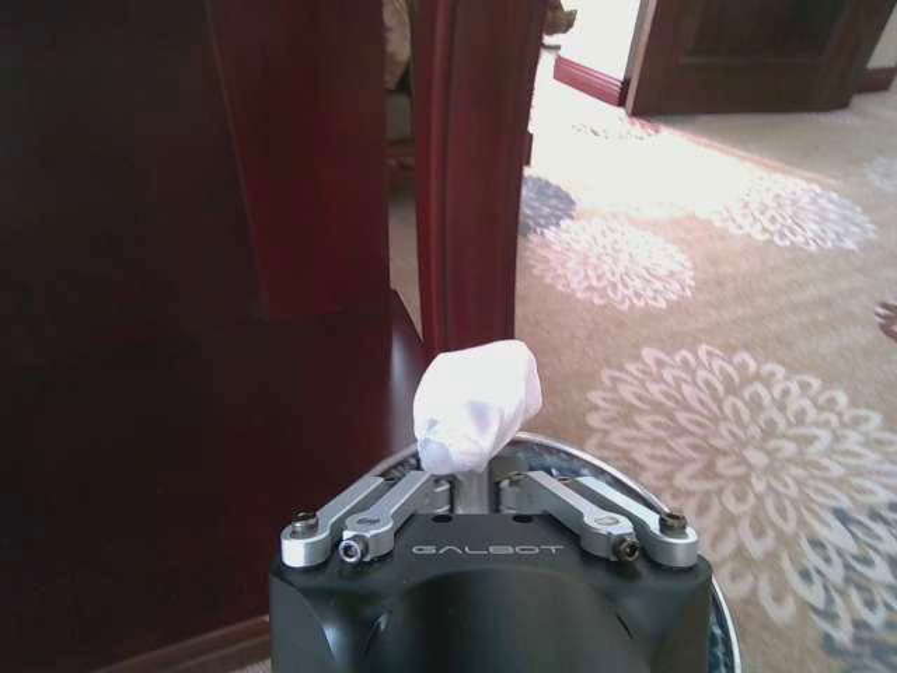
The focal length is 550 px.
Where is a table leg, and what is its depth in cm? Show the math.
Position in the image: (468, 168)
Edge pixels: (415, 177), (522, 181)
Apparent span = √((522 - 415)² + (181 - 177)²) = 107 px
Actual span ≈ 7.0 cm
Distance from the camera = focal length × actual span / apparent span = 550 × 7.0 / 107 = 36.0 cm
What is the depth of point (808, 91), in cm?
185.5
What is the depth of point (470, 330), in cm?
41.6
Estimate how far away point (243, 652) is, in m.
0.467
